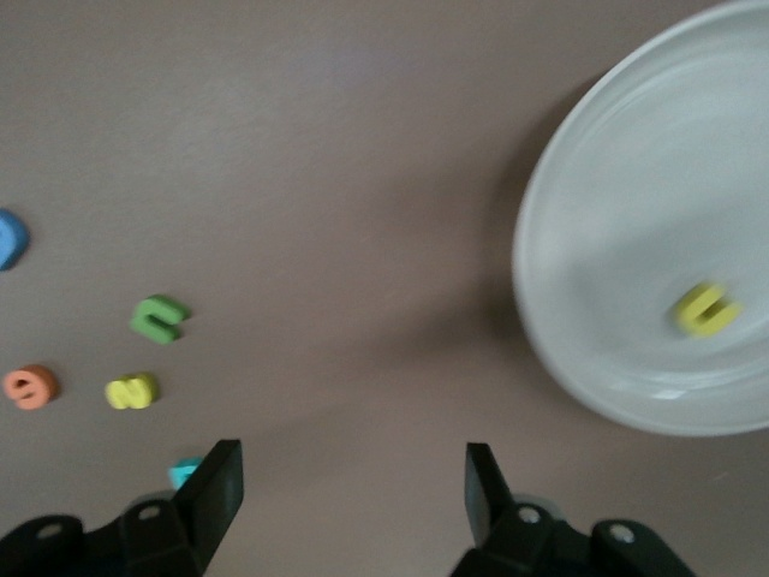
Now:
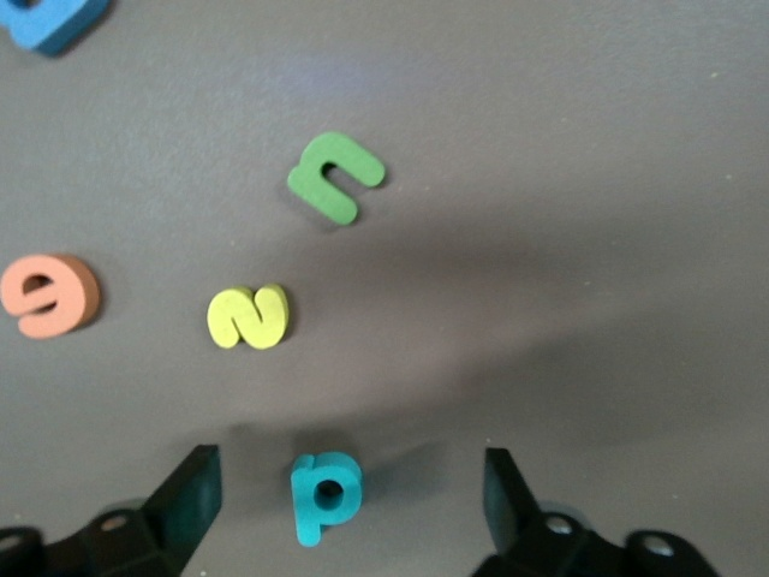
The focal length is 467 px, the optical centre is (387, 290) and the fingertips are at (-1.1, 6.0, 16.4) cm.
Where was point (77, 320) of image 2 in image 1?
[46, 400]
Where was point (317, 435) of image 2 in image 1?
[183, 449]
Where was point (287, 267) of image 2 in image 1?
[144, 365]
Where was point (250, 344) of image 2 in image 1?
[129, 409]
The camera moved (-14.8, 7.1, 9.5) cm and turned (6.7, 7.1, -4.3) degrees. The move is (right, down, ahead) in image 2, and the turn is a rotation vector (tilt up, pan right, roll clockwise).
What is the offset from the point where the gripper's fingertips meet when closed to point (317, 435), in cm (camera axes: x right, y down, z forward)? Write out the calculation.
In image 1: (183, 449)
Lens distortion: small
With the camera's turn undone = (183, 449) rotated by (-6.7, -7.1, 4.3) degrees = (82, 506)
Disparity in x = 82 - 317 = -235 px
Pixels from centre = 82 - 387 = -305 px
Depth = (focal length * move right - pixels from centre * move ahead) / disparity = (467 * (-14.8) - (-305) * 9.5) / (-235) = (-6911.6 - (-2897.5)) / (-235) = -4014.1 / (-235) = 17.1 cm
Right of the camera = (x - centre x) * depth / focal length = (317 - 387) * 17.1 / 467 = -2.6 cm
Down from the camera = (y - centre y) * depth / focal length = (435 - 290) * 17.1 / 467 = 5.3 cm
From the fingertips = (right, down, depth) - fingertips = (-2.6, 5.3, 17.1) - (-1.1, 6.0, 16.4) = (-1.5, -0.7, 0.7) cm
Is that point where the fingertips would close? maybe
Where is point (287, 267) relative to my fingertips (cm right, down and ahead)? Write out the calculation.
In image 1: (144, 365)
Lens distortion: small
With the camera's turn undone = (144, 365) rotated by (-6.7, -7.1, 4.3) degrees = (50, 408)
Disparity in x = 50 - 287 = -237 px
Pixels from centre = 50 - 387 = -337 px
Depth = (focal length * move right - pixels from centre * move ahead) / disparity = (467 * (-14.8) - (-337) * 9.5) / (-237) = (-6911.6 - (-3201.5)) / (-237) = -3710.1 / (-237) = 15.7 cm
Right of the camera = (x - centre x) * depth / focal length = (287 - 387) * 15.7 / 467 = -3.4 cm
Down from the camera = (y - centre y) * depth / focal length = (267 - 290) * 15.7 / 467 = -0.8 cm
From the fingertips = (right, down, depth) - fingertips = (-3.4, -0.8, 15.7) - (-1.1, 6.0, 16.4) = (-2.3, -6.8, -0.7) cm
Is that point where the fingertips would close? no
